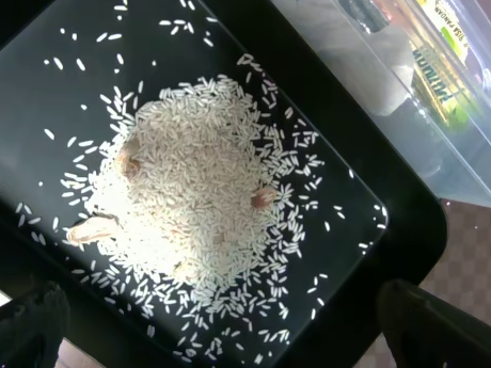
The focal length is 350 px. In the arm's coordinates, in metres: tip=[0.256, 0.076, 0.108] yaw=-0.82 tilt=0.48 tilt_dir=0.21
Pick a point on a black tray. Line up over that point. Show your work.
Black tray: at (410, 229)
Spot straight below the gripper: (168, 224)
Error right in the picture: about 0.161 m
Error up in the picture: about -0.008 m
Picture right, in the arm's axes = (cos(yaw), sin(yaw)) = (cos(-0.82), sin(-0.82)) = (0.682, -0.731)
Picture up, in the arm's axes = (-sin(yaw), cos(yaw)) = (0.731, 0.682)
Move = error right * picture right + error up * picture up = 0.161 * (0.682, -0.731) + (-0.008) * (0.731, 0.682) = (0.104, -0.123) m
New position = tip + move = (0.256, 0.076) + (0.104, -0.123) = (0.360, -0.047) m
Distance to move = sqrt(0.104^2 + (-0.123)^2) = 0.161 m
Lined up already (within 0.02 m)? 0.161 >= 0.02, so no
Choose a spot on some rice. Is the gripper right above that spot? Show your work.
Rice: at (195, 187)
Spot straight below the gripper: (168, 224)
Error right in the picture: about 0.016 m
Error up in the picture: about 0.022 m
Picture right, in the arm's axes = (cos(yaw), sin(yaw)) = (cos(-0.82), sin(-0.82)) = (0.682, -0.731)
Picture up, in the arm's axes = (-sin(yaw), cos(yaw)) = (0.731, 0.682)
Move = error right * picture right + error up * picture up = 0.016 * (0.682, -0.731) + 0.022 * (0.731, 0.682) = (0.027, 0.003) m
New position = tip + move = (0.256, 0.076) + (0.027, 0.003) = (0.283, 0.079) m
Distance to move = sqrt(0.027^2 + 0.003^2) = 0.027 m
Lined up (within 0.02 m)? 0.027 >= 0.02, so no
